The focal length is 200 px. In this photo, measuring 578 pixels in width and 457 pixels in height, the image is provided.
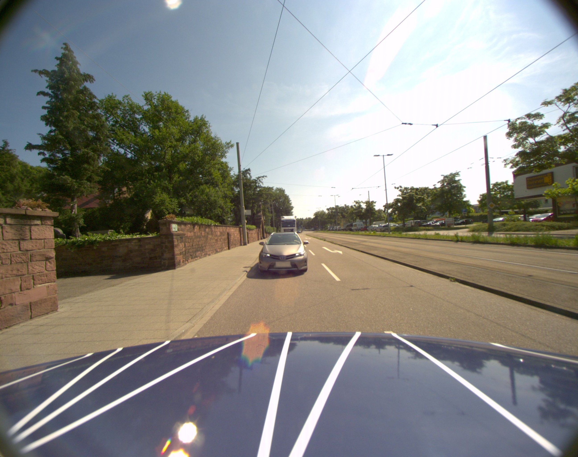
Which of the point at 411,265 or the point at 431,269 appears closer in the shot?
the point at 431,269

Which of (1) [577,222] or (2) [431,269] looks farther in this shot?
(1) [577,222]

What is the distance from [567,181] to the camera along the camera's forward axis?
19482 mm

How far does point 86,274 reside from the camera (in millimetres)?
8700

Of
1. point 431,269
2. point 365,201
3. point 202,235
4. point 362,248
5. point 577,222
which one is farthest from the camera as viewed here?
point 365,201

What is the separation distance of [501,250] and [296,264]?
1068cm

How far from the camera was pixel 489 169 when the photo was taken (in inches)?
870

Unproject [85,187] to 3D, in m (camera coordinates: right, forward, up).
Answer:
(-10.38, 10.28, 2.16)

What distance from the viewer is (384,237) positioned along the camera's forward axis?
949 inches

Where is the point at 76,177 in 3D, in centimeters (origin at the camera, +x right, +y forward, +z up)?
(-1034, 980, 258)

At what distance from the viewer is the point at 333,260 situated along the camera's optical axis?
10468 mm

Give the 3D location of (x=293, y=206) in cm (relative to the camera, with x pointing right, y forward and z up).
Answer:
(116, 7295, 859)

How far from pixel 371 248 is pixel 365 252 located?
8.40 ft

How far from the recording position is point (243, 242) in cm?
2068

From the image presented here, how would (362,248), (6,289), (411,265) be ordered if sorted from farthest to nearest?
(362,248) > (411,265) > (6,289)

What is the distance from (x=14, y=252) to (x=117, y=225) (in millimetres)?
24468

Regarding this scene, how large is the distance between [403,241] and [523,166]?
10.2 metres

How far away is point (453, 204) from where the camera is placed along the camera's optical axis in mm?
35693

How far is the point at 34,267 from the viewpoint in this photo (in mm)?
3704

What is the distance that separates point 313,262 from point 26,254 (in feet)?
29.2

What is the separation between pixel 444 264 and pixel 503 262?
6.09 ft

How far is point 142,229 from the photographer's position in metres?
31.5

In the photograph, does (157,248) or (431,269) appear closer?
(431,269)
